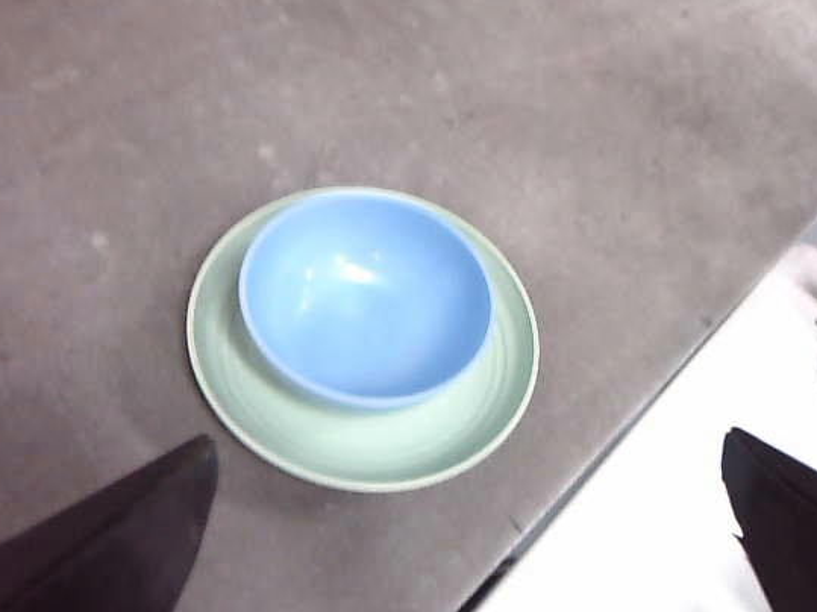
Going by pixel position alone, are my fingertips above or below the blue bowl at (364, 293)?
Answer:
Below
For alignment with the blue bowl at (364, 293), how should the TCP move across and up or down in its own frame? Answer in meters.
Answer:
Left 0.069 m, then down 0.085 m
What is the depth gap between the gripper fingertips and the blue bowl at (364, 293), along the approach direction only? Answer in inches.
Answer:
About 11.7 in
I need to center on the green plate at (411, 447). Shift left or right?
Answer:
Left
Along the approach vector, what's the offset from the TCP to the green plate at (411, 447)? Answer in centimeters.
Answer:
About 22.0 cm
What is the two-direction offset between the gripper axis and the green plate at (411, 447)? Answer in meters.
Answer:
Left 0.035 m, then down 0.146 m
